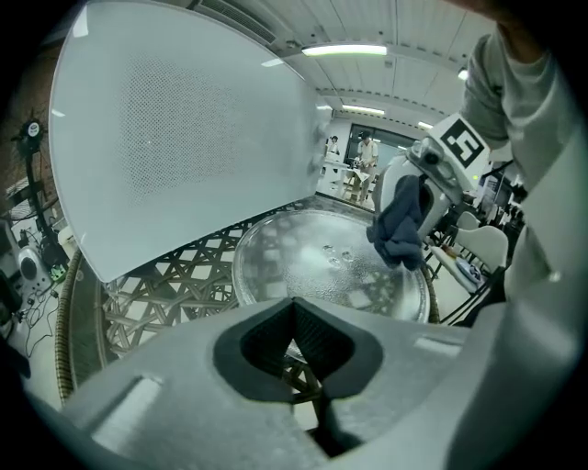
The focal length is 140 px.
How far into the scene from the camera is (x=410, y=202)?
0.140 meters

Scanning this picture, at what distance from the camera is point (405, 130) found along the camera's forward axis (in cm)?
365.5

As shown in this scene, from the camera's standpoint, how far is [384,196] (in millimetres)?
158

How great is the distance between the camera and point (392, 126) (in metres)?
3.807

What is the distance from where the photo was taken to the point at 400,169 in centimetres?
15.9

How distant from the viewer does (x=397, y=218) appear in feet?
0.476
